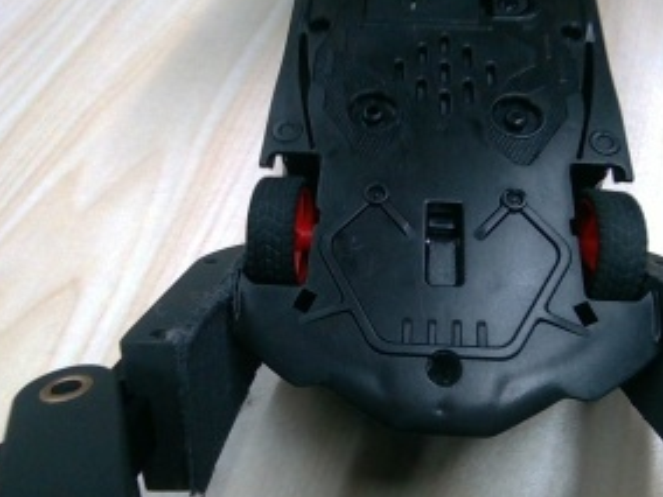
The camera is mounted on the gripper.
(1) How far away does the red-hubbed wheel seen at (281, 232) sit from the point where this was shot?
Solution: 8 cm
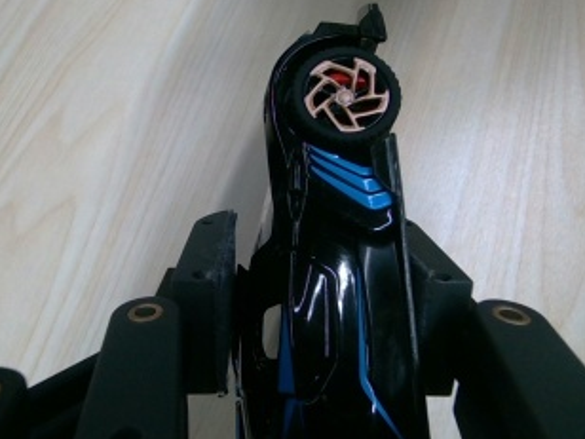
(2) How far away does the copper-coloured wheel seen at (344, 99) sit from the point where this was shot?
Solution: 7 cm
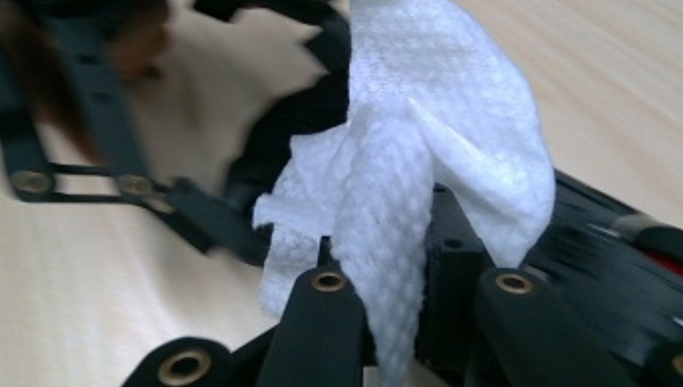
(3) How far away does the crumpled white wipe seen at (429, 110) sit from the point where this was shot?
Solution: 9 cm
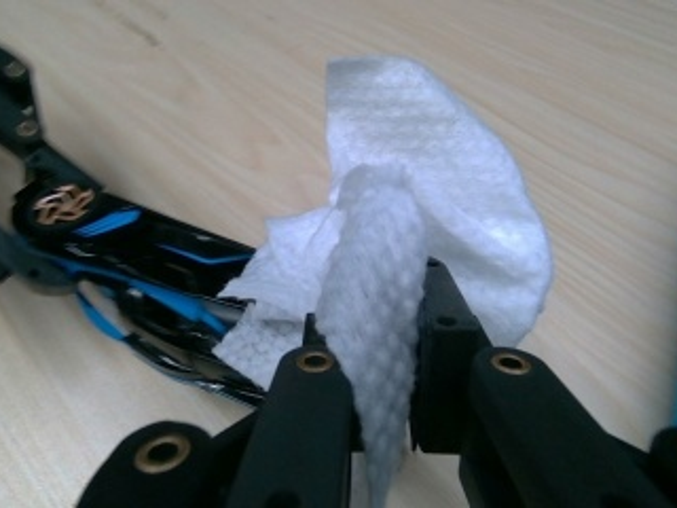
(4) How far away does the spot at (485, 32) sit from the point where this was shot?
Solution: 33 cm
